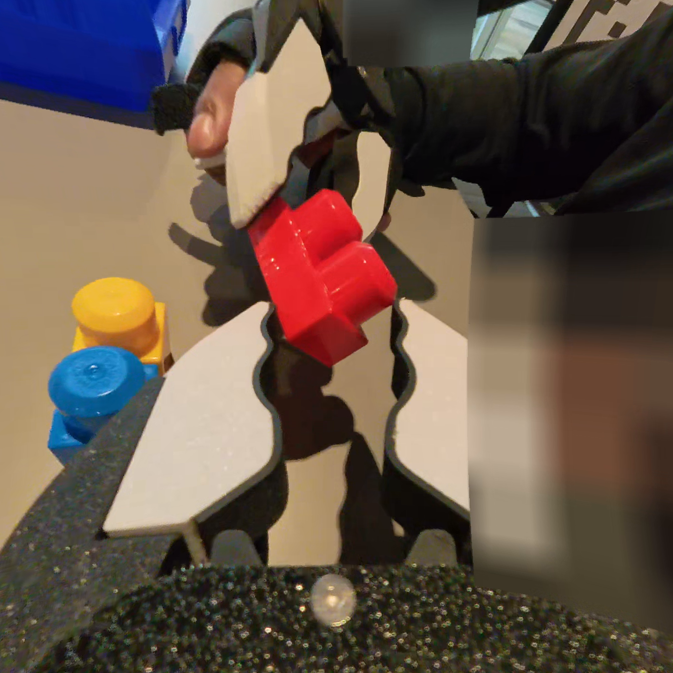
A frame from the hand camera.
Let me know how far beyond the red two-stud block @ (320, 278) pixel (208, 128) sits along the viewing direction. 28 mm
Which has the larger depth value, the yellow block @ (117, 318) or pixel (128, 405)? the yellow block @ (117, 318)
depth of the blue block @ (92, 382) 120 mm
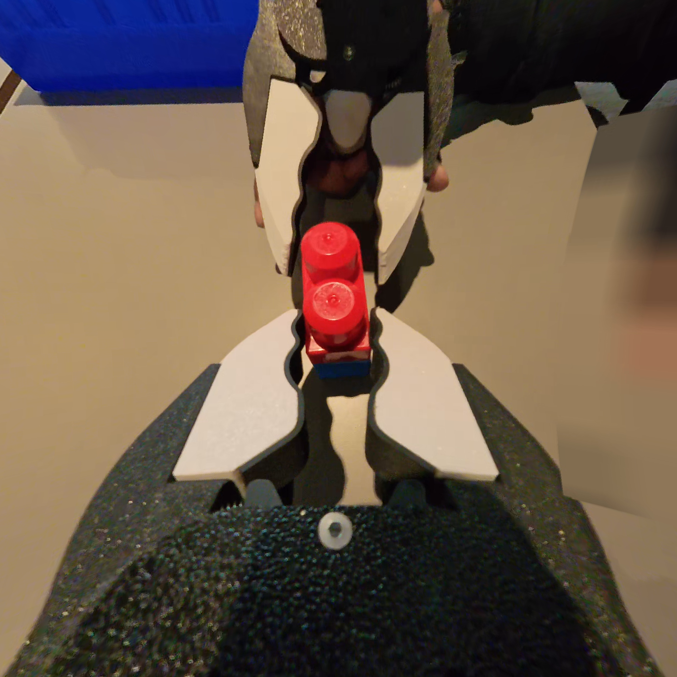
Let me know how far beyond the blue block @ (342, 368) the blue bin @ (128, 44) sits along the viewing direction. 107 mm
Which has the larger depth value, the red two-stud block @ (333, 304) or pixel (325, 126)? pixel (325, 126)
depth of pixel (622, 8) 210 mm
